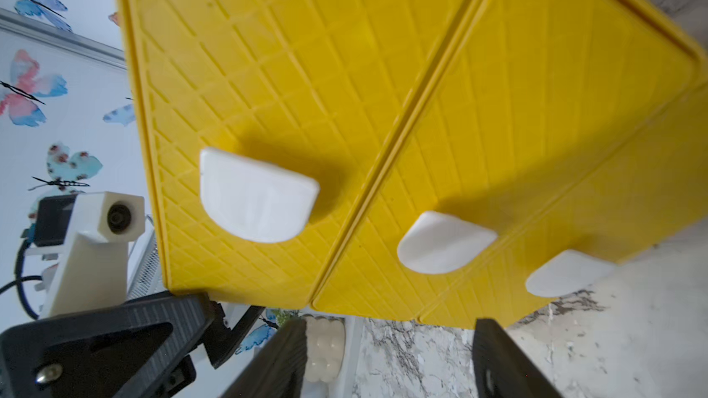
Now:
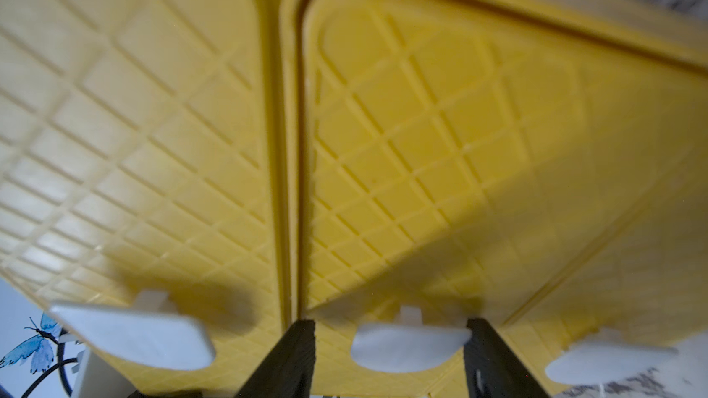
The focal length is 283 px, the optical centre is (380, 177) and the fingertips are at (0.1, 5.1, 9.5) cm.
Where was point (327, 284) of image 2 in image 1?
[400, 184]
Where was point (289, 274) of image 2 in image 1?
[383, 165]
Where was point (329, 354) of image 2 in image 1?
[370, 247]
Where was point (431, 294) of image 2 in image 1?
[473, 199]
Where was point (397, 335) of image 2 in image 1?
[446, 225]
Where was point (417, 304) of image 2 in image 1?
[461, 207]
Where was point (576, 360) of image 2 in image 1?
[551, 270]
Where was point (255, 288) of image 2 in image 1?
[356, 170]
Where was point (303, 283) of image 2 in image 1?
[384, 178]
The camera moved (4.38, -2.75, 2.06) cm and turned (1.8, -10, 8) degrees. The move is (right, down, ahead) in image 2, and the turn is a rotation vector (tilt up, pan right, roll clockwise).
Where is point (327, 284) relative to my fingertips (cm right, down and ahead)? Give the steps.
Same point in image 1: (400, 184)
Lens distortion: small
With the camera's turn undone = (400, 184) rotated by (-1.8, 10, -8) degrees = (452, 187)
Parallax in x = 452 − 327 = 125 px
Pixels from centre = 452 − 380 = 72 px
Depth = (focal length × move right − pixels from centre × move ahead) ÷ parallax = (283 × 4.38 − 72 × 2.06) ÷ 125 = (1239.54 − 148.32) ÷ 125 = 1091.22 ÷ 125 = 8.7 cm
Right of the camera ≈ -1.7 cm
Down from the camera ≈ 3.1 cm
Offset = (right, down, depth) − fingertips = (-1.7, 3.1, 8.7) − (0.1, 5.1, 9.5) = (-1.8, -2.0, -0.8) cm
Between the fingers? no
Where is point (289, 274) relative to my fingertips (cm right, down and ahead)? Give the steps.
Same point in image 1: (383, 165)
Lens distortion: small
With the camera's turn undone = (383, 165) rotated by (-1.8, 10, -8) degrees = (432, 170)
Parallax in x = 432 − 289 = 143 px
Pixels from centre = 432 − 380 = 52 px
Depth = (focal length × move right − pixels from centre × move ahead) ÷ parallax = (283 × 4.38 − 52 × 2.06) ÷ 143 = (1239.54 − 107.12) ÷ 143 = 1132.42 ÷ 143 = 7.9 cm
Right of the camera ≈ -2.6 cm
Down from the camera ≈ 2.5 cm
Offset = (right, down, depth) − fingertips = (-2.6, 2.5, 7.9) − (0.1, 5.1, 9.5) = (-2.7, -2.6, -1.6) cm
Between the fingers? no
